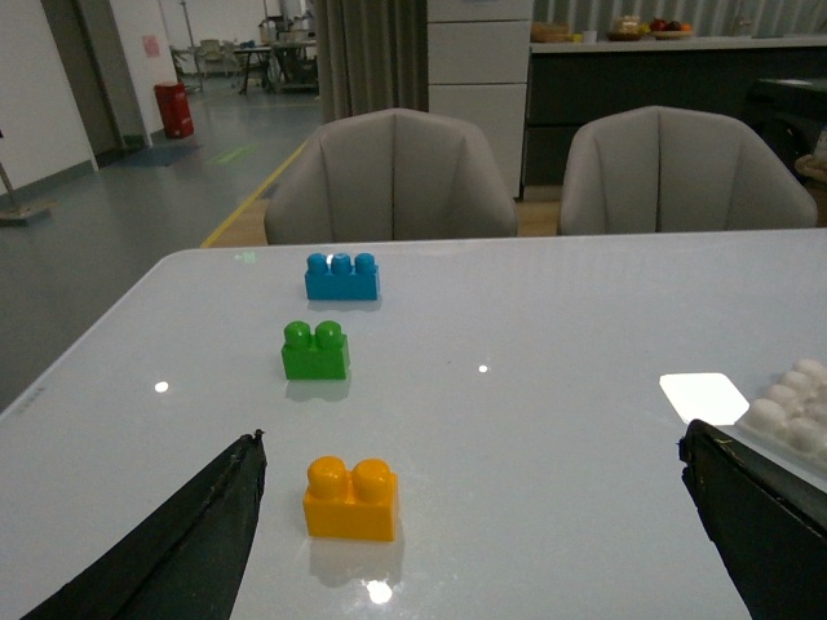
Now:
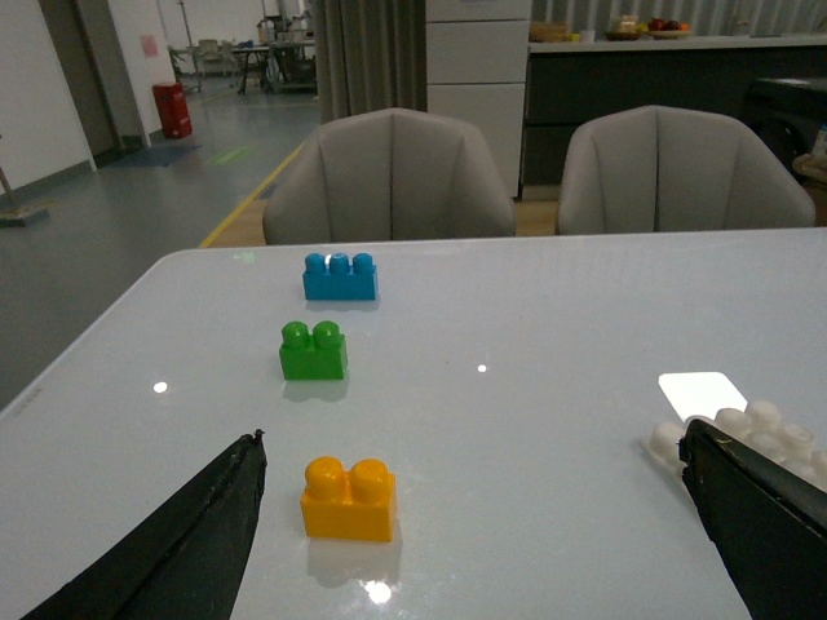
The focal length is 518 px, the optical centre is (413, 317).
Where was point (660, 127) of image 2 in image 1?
[662, 127]
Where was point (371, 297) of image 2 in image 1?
[373, 297]
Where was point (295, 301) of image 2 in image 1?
[297, 301]
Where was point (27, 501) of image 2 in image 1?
[30, 500]
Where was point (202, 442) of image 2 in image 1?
[204, 441]
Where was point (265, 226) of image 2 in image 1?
[267, 226]
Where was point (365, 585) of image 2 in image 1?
[367, 585]
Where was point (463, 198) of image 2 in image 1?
[464, 198]
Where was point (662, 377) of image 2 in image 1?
[663, 378]
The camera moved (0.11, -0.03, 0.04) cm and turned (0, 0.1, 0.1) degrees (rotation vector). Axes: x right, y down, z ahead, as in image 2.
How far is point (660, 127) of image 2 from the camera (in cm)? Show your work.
Match in image 1: (662, 127)
Lens distortion: small
Without the rotation = (662, 127) rotated by (0, -0.1, -0.1) degrees = (661, 127)
Parallax in x = 661 - 660 = 1 px, too small to triangulate
Estimated depth ≈ 102.0 cm
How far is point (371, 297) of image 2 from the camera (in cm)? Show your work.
Match in image 1: (373, 297)
Lens distortion: small
Without the rotation = (373, 297) rotated by (0, -0.1, -0.1) degrees = (372, 297)
Parallax in x = 372 - 371 = 1 px, too small to triangulate
Estimated depth ≈ 69.6 cm
